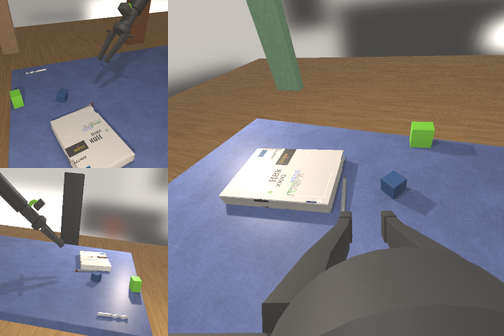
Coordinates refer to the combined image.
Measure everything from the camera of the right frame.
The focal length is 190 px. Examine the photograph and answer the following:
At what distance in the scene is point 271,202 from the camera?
1.109 feet

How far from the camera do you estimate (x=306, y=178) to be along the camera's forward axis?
0.36m

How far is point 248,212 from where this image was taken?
1.162 feet

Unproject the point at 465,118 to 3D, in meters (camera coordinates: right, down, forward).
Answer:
(1.425, -0.548, 2.003)

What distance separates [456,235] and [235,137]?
0.57 meters

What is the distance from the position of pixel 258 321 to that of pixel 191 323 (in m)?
0.08

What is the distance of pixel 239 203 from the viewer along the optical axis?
367 mm

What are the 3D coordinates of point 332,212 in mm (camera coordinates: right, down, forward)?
(-6, 76, 326)

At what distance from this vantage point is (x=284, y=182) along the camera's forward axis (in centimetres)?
36.2

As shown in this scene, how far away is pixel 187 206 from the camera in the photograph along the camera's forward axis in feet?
1.27

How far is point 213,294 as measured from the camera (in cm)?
26.2

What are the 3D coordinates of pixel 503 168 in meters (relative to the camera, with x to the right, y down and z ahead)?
(0.311, 0.002, 0.335)

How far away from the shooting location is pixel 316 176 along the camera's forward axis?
1.181ft

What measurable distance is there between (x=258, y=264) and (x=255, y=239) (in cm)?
4.3

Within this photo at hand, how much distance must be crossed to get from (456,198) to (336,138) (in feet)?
0.97

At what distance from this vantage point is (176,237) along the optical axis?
33.8cm
